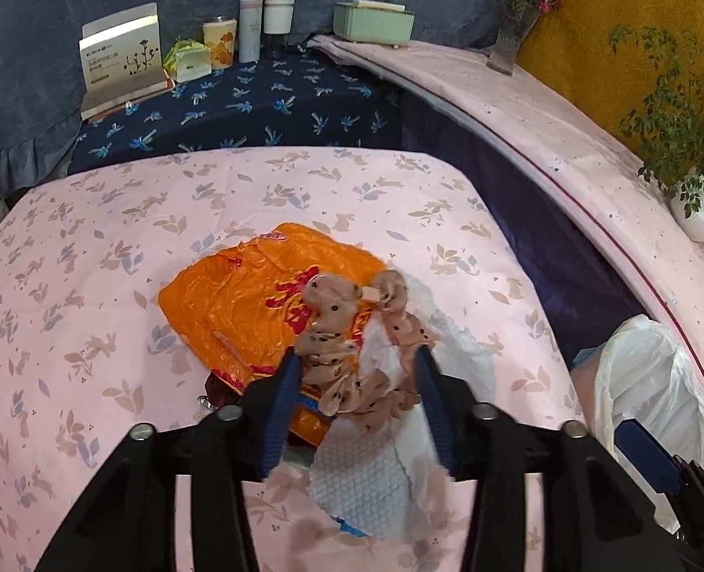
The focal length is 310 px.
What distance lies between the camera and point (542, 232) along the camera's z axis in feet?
1.724

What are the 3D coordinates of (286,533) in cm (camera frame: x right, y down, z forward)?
(-3.7, 14.0, 13.2)

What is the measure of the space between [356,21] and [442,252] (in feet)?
2.259

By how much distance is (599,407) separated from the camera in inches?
6.98

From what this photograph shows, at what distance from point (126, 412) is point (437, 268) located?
0.861 ft

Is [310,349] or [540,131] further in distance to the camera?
[540,131]

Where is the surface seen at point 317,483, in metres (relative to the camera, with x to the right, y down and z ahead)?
(-0.016, 0.090, 0.122)

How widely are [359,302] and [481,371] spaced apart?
8.0 cm

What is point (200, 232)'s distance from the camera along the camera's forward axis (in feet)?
0.806

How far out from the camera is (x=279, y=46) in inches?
26.60

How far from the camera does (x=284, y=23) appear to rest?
0.601 meters

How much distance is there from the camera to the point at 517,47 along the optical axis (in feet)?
2.293

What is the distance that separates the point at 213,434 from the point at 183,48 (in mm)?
804

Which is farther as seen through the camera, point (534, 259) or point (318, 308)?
point (534, 259)

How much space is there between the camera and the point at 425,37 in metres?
0.792

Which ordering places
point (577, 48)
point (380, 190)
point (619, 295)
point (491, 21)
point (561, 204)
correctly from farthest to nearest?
point (491, 21) > point (577, 48) > point (619, 295) > point (561, 204) > point (380, 190)

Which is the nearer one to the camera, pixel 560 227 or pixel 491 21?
pixel 560 227

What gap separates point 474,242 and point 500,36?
950 mm

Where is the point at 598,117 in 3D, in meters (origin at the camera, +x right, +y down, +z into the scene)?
(0.814, -0.544, 0.672)

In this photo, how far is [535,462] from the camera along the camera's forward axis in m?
0.063

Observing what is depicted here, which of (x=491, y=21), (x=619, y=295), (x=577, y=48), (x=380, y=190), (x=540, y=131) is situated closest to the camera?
(x=380, y=190)

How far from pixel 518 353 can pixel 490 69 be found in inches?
37.22

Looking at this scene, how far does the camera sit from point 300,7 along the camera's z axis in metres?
0.595
